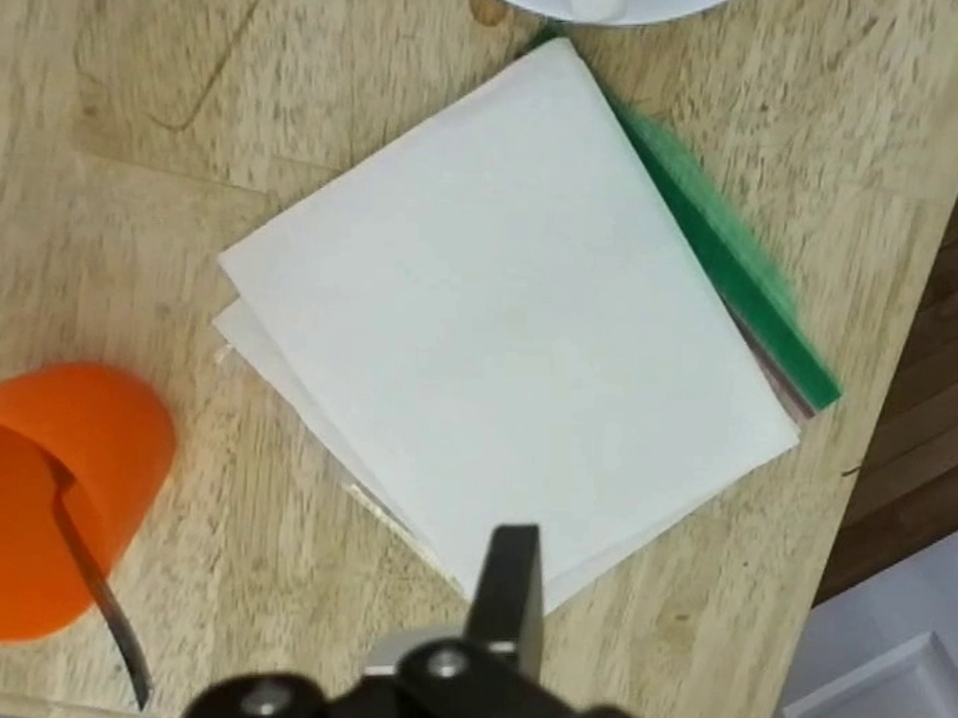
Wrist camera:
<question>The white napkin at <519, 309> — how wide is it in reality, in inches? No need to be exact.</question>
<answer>6 in wide.</answer>
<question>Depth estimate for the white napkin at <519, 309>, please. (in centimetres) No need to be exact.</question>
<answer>It's about 36 cm away.</answer>
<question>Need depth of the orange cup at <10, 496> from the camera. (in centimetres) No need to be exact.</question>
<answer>31 cm from the camera.</answer>
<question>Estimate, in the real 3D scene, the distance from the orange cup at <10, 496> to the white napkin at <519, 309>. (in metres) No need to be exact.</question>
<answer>approx 0.17 m</answer>
